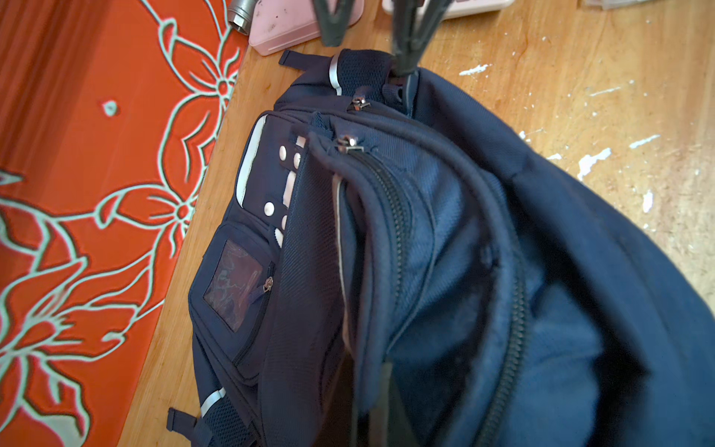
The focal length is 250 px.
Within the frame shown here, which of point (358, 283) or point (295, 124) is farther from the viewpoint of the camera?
point (295, 124)

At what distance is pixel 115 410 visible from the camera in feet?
1.434

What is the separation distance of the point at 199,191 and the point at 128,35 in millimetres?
235

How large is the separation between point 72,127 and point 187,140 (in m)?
0.139

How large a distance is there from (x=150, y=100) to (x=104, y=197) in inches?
6.10

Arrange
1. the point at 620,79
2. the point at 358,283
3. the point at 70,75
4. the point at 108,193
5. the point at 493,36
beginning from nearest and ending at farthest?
1. the point at 358,283
2. the point at 620,79
3. the point at 493,36
4. the point at 70,75
5. the point at 108,193

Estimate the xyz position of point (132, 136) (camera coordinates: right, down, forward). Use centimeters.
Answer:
(-35.4, -11.4, 38.4)

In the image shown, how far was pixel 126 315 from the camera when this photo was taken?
0.423m

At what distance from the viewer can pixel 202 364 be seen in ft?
1.010

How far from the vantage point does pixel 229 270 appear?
314 millimetres

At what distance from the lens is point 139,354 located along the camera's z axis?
45.1 cm

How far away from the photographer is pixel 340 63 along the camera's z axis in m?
0.239

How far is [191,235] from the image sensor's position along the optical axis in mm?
439

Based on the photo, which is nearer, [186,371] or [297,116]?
[297,116]

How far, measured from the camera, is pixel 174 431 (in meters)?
0.372

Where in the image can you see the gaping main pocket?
[464, 309]

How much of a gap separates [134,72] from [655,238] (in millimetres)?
631

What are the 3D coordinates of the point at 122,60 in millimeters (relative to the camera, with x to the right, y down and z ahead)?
(-345, -207, 359)
